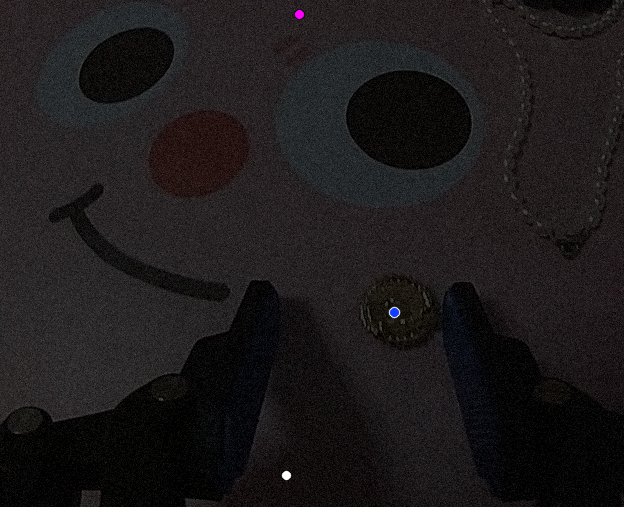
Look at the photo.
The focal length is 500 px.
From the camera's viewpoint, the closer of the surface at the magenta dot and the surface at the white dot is the surface at the white dot.
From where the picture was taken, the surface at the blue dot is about 5.2 inches away.
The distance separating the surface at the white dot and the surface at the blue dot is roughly 2.0 inches.
